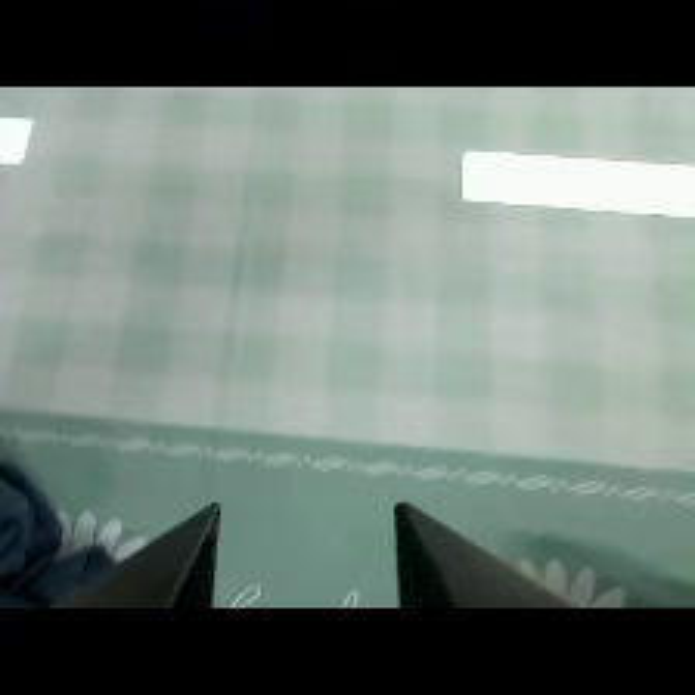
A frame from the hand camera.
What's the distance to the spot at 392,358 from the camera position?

About 53.9 cm

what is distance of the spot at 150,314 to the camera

About 56.0 cm

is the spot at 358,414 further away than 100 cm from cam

No

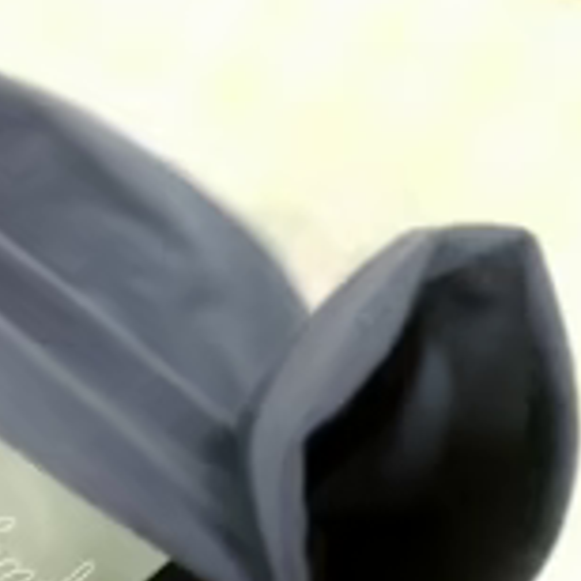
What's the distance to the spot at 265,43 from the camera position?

About 60.6 cm

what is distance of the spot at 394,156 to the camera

About 56.9 cm

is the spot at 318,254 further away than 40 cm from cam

Yes

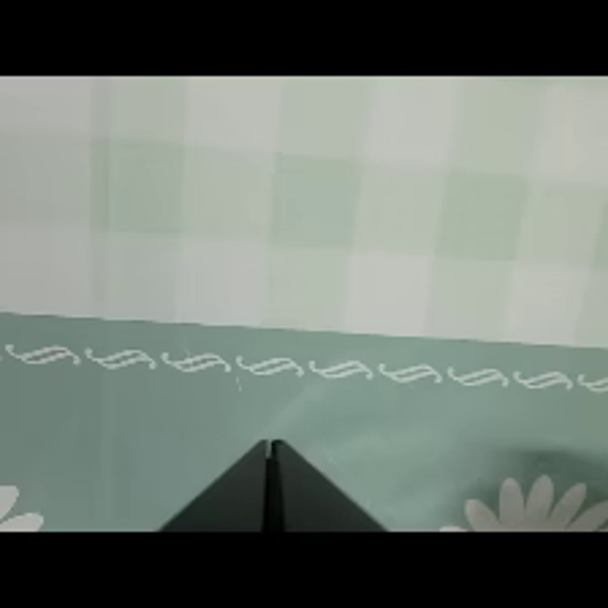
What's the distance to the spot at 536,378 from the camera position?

About 33.3 cm

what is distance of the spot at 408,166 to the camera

About 29.5 cm

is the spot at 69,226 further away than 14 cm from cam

Yes

